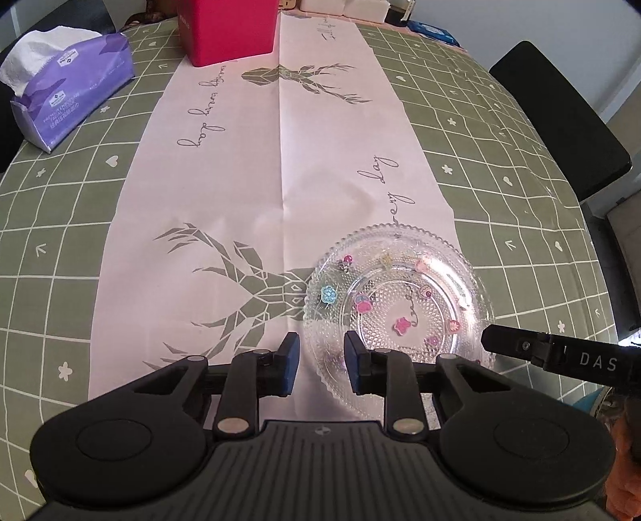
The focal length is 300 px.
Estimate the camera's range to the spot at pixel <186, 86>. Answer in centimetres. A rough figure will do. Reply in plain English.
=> The range from the camera to the spot at pixel <186, 86> is 29 cm.
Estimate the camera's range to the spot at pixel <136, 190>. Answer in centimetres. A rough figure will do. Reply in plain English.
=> The range from the camera to the spot at pixel <136, 190> is 22 cm.
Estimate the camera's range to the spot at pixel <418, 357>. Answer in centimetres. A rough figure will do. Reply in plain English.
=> The range from the camera to the spot at pixel <418, 357> is 20 cm.
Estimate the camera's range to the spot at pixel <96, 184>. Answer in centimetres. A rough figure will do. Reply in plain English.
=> The range from the camera to the spot at pixel <96, 184> is 21 cm.
